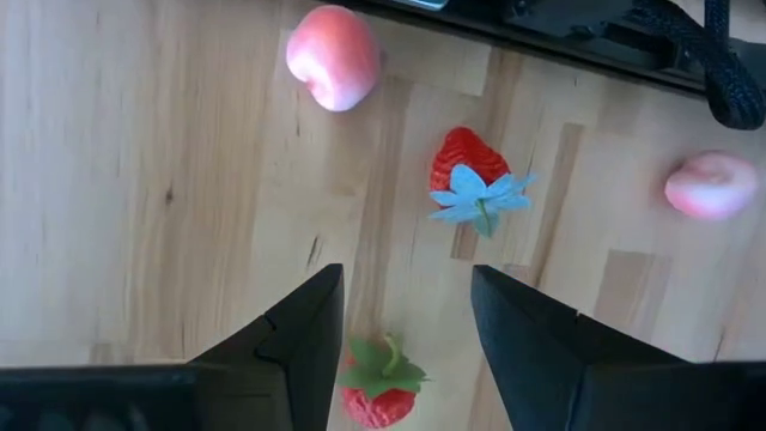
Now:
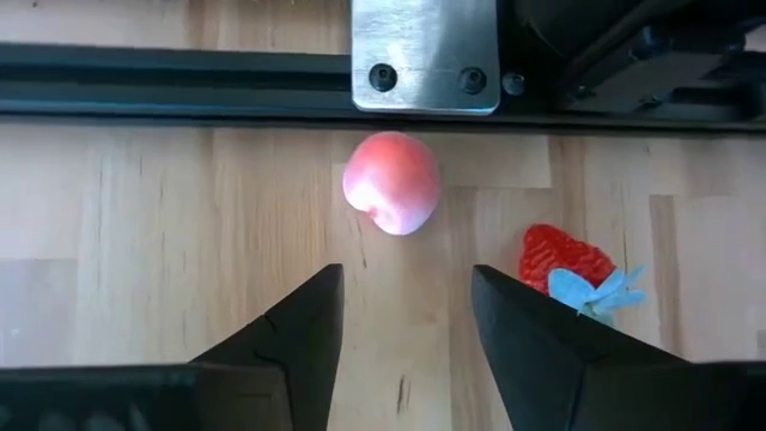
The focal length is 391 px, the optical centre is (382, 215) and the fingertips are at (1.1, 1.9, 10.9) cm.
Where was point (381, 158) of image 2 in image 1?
[326, 32]
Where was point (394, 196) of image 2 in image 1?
[333, 73]
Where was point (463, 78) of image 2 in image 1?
out of view
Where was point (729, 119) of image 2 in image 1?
[645, 65]
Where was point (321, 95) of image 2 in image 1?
out of view
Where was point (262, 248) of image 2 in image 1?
[202, 96]
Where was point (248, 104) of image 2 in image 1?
out of view
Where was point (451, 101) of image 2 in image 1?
out of view
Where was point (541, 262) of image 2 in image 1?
[452, 159]
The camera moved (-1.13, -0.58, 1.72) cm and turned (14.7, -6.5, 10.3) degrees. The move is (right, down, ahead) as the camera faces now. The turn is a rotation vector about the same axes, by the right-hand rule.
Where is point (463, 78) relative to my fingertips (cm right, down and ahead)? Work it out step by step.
Match in image 1: out of view, so can't triangulate
Depth ≈ 13.0 cm
Right of the camera = (x - centre x) * depth / focal length = (463 - 382) * 13.0 / 391 = 2.7 cm
Down from the camera = (y - centre y) * depth / focal length = (78 - 215) * 13.0 / 391 = -4.6 cm
Offset = (right, down, depth) - fingertips = (2.7, -4.6, 13.0) - (1.1, 1.9, 10.9) = (1.6, -6.5, 2.1) cm
Between the fingers? no
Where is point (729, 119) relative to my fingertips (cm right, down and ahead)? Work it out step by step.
Match in image 1: (645, 65)
Lens distortion: small
Without the rotation = (645, 65) rotated by (-14.7, 6.5, -10.3) degrees = (667, 117)
Shift in x = 667 - 729 = -62 px
Pixels from centre = 667 - 382 = 285 px
Depth = (focal length * move right - pixels from centre * move ahead) / shift = (391 * (-1.13) - 285 * 1.72) / (-62) = (-441.83 - 490.2) / (-62) = -932.03 / (-62) = 15.0 cm
Right of the camera ≈ 13.5 cm
Down from the camera ≈ -3.8 cm
Offset = (right, down, depth) - fingertips = (13.5, -3.8, 15.0) - (1.1, 1.9, 10.9) = (12.4, -5.7, 4.1) cm
Between the fingers? no
